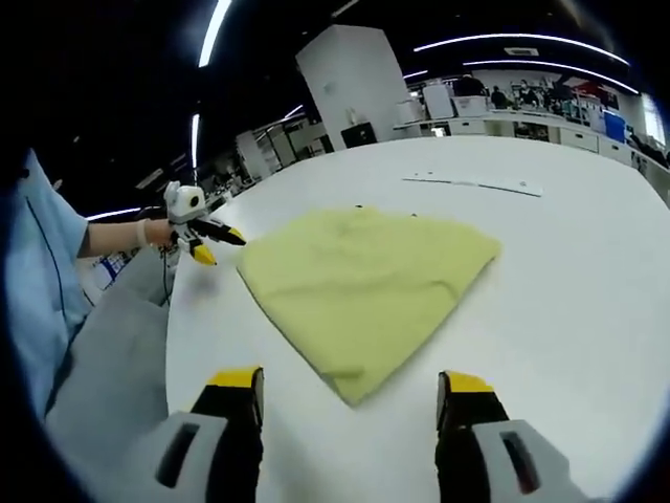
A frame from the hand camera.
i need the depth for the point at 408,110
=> 186.7 centimetres from the camera.
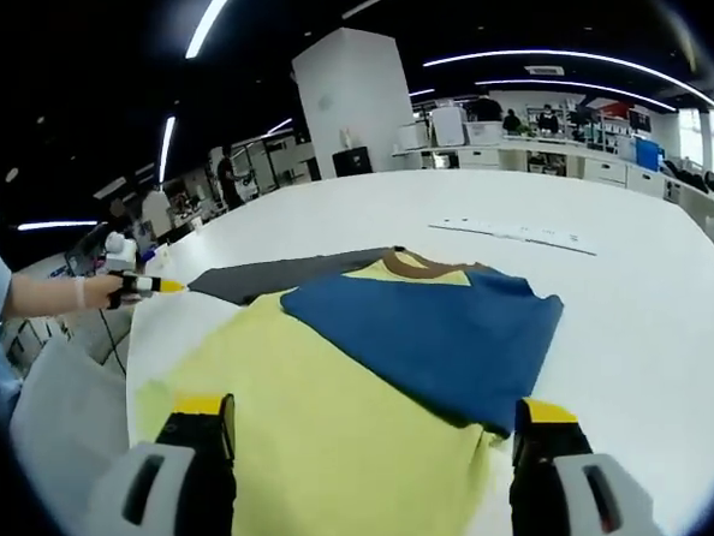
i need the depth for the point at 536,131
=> 338.4 centimetres from the camera.
